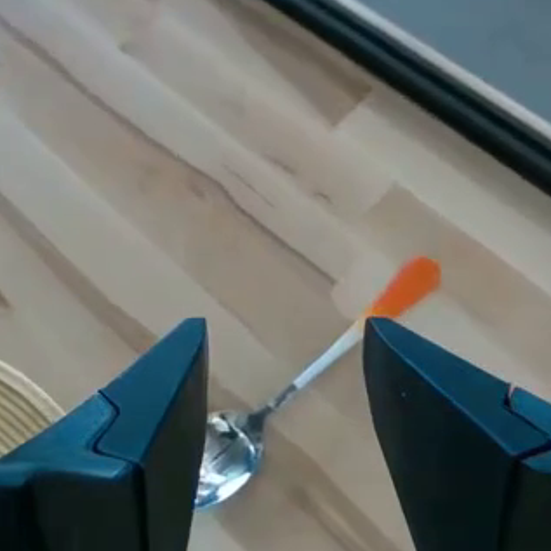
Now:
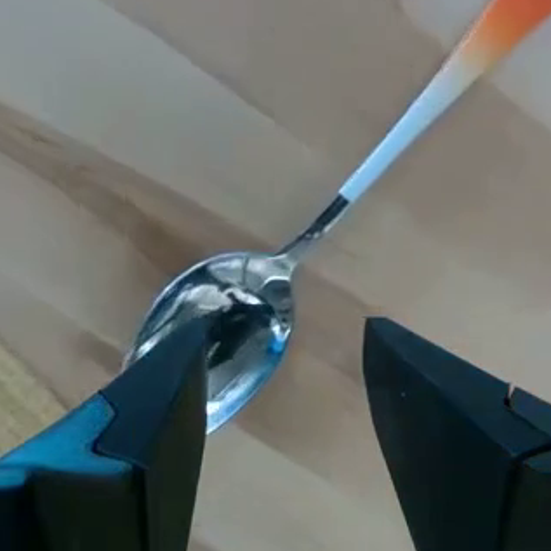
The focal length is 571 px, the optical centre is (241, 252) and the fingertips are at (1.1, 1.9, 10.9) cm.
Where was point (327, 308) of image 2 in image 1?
[282, 452]
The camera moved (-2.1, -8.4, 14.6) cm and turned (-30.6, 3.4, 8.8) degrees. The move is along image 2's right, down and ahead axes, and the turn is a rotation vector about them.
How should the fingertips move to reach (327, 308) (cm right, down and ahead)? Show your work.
In image 1: (282, 452)
Lens distortion: small
With the camera's turn undone = (282, 452) rotated by (30.6, -3.4, -8.8) degrees = (252, 133)
Parallax in y = 133 − 308 = -175 px
Pixels from centre = 133 − 252 = -119 px
Depth = (focal length × move down − pixels from centre × move ahead) / parallax = (571 × (-8.4) − (-119) × 14.6) / (-175) = (-4796.4 − (-1737.4)) / (-175) = -3059 / (-175) = 17.5 cm
Right of the camera = (x − centre x) × depth / focal length = (327 − 241) × 17.5 / 571 = 2.6 cm
Down from the camera = (y − centre y) × depth / focal length = (308 − 252) × 17.5 / 571 = 1.7 cm
From the fingertips = (right, down, depth) − fingertips = (2.6, 1.7, 17.5) − (1.1, 1.9, 10.9) = (1.5, -0.2, 6.6) cm
Between the fingers? no
